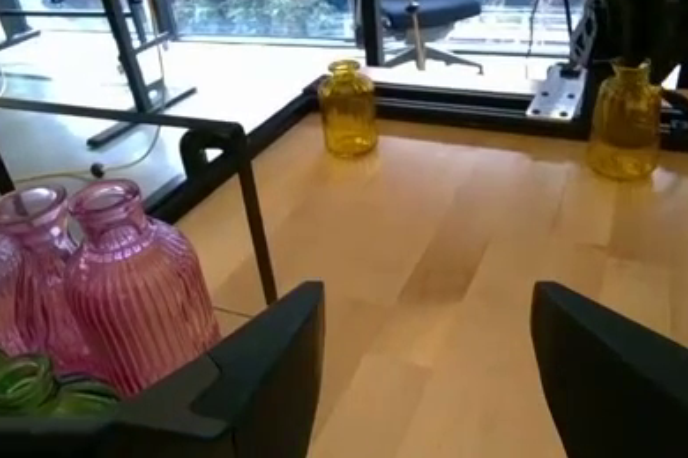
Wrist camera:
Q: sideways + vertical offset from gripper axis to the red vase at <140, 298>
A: Go 11.8 centimeters to the left and 7.5 centimeters down.
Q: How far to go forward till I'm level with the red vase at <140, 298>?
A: 13.4 centimeters more.
